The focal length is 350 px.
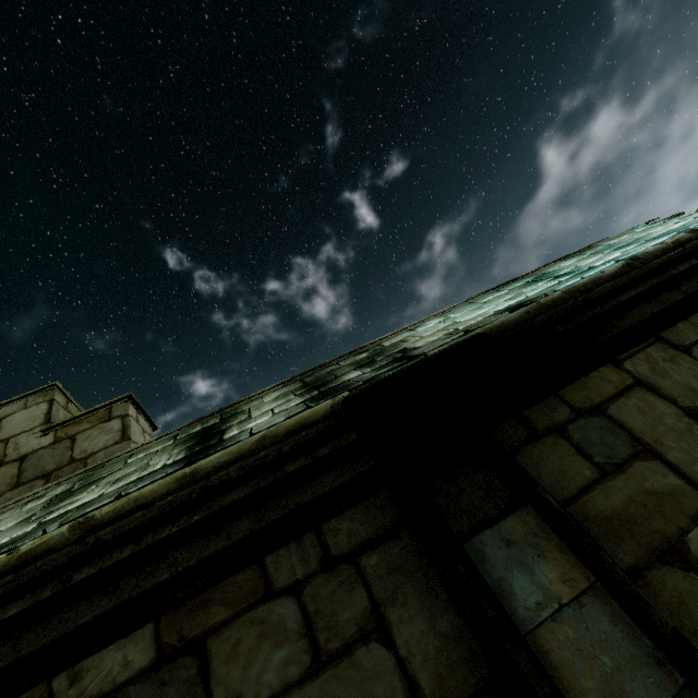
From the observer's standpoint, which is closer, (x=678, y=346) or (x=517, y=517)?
(x=517, y=517)

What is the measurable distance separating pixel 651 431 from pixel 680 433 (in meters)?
0.12

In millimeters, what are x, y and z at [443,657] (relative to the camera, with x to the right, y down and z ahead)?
(327, 1066, 1208)

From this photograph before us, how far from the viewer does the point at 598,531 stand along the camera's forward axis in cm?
142

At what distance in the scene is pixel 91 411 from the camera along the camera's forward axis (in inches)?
169

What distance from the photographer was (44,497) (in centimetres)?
304

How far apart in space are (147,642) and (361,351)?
2983mm

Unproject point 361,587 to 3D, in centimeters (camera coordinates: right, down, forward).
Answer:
(5, 94, 138)

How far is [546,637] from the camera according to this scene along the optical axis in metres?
1.11

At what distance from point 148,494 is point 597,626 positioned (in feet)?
5.59

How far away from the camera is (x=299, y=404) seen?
2.87 meters

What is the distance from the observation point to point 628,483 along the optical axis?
5.01ft

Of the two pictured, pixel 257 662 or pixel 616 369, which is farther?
pixel 616 369

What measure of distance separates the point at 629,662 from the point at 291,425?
54.6 inches

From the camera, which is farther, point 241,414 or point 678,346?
point 241,414

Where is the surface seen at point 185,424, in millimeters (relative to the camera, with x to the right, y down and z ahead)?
(-1757, 817, 3762)

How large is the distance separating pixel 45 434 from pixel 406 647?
4757 mm

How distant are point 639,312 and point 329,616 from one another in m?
2.39

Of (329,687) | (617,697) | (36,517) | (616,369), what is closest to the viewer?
(617,697)

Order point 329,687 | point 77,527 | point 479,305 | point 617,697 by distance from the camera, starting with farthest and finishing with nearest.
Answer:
1. point 479,305
2. point 77,527
3. point 329,687
4. point 617,697

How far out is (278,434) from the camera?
1.62 metres

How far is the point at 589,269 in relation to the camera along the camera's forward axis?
3.48 meters

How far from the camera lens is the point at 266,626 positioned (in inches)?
52.4
